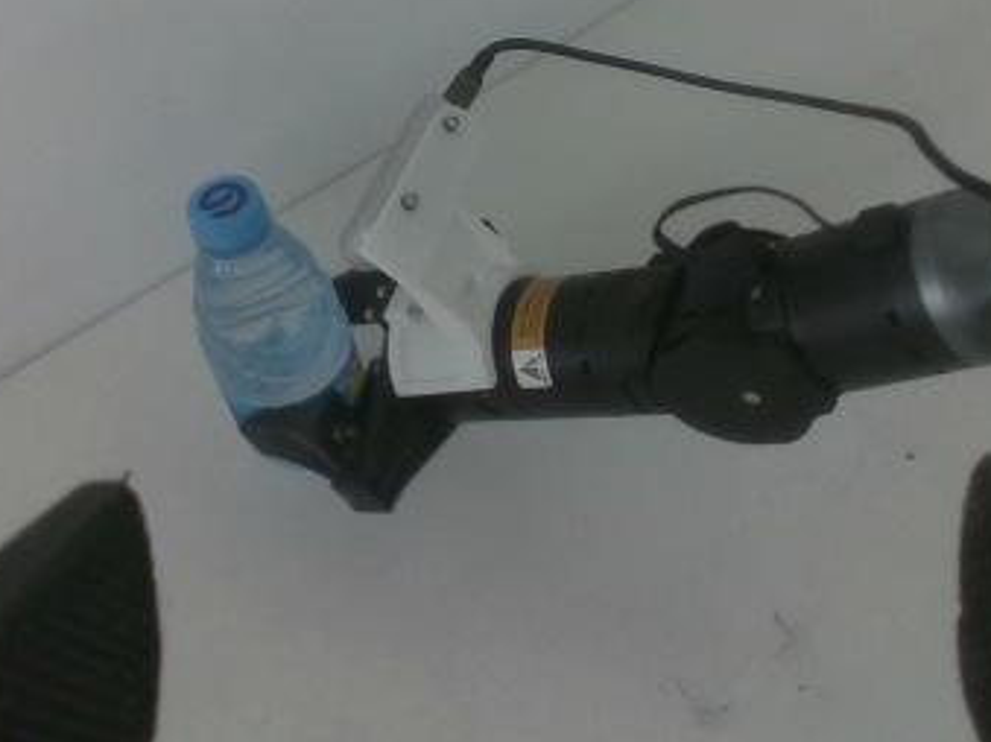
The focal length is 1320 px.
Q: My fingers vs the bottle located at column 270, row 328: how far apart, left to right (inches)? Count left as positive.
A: 4.2
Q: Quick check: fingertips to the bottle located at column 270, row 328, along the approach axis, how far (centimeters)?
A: 39.8
